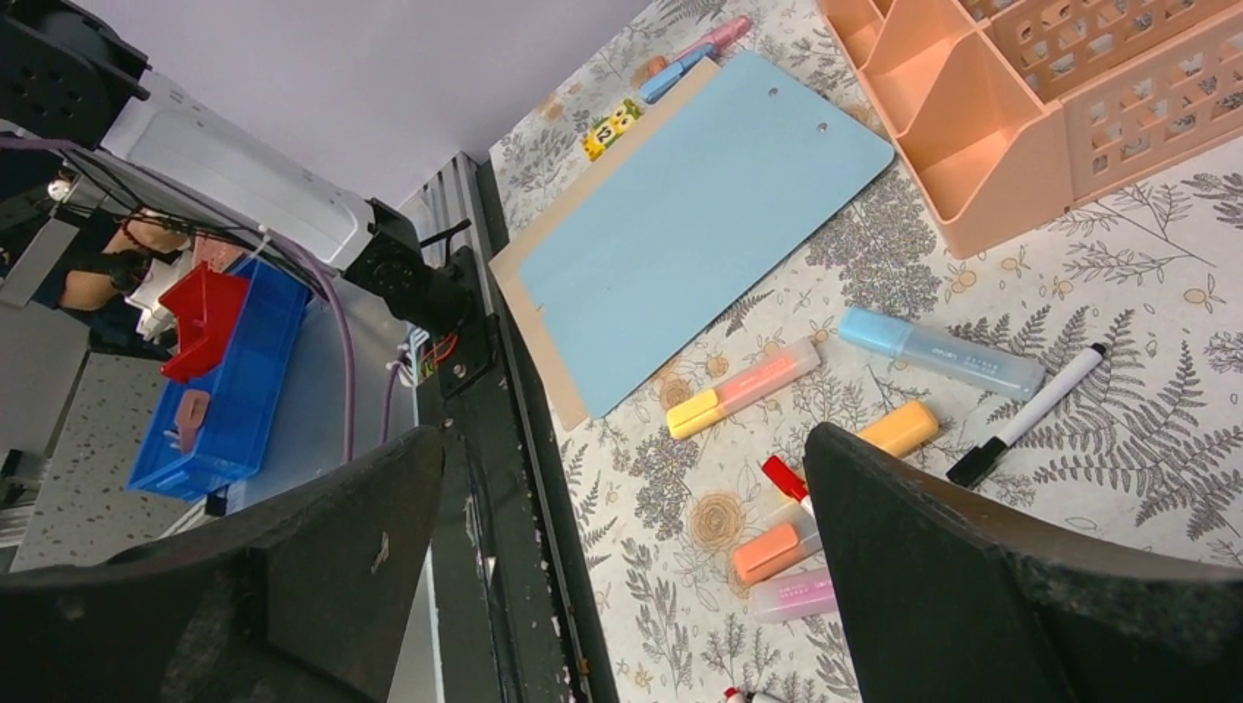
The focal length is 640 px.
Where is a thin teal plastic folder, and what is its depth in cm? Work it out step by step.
Position in the image: (757, 161)
Endpoints: (555, 343), (823, 100)
Size in pixels = sqrt((823 - 555)**2 + (343 - 100)**2) = 362 px
Physical size ~ 30.7 cm
Depth = focal length * physical size / size in pixels = 640 * 30.7 / 362 = 54.3 cm
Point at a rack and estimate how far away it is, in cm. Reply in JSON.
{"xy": [1054, 138], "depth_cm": 32.6}
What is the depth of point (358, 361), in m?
0.80
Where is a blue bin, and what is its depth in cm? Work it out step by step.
Position in the image: (175, 475)
Endpoints: (183, 500), (273, 268)
Size in pixels = sqrt((273 - 183)**2 + (500 - 268)**2) = 249 px
Physical size ~ 35.0 cm
Depth = focal length * physical size / size in pixels = 640 * 35.0 / 249 = 90.0 cm
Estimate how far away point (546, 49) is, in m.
0.82
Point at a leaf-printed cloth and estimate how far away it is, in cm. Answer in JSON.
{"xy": [1125, 469], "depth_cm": 30.8}
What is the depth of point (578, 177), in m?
0.69
